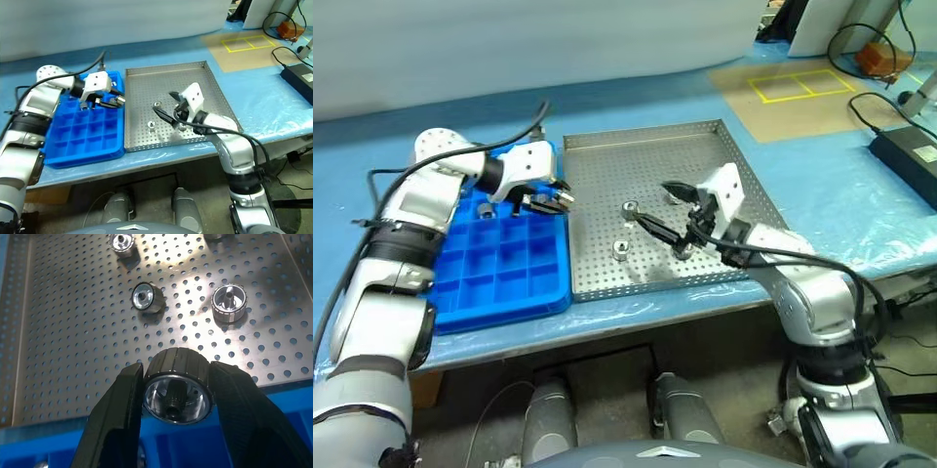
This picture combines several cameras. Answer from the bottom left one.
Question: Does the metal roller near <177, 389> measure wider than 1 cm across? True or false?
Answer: True.

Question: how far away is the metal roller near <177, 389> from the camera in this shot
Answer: 0.092 m from the camera.

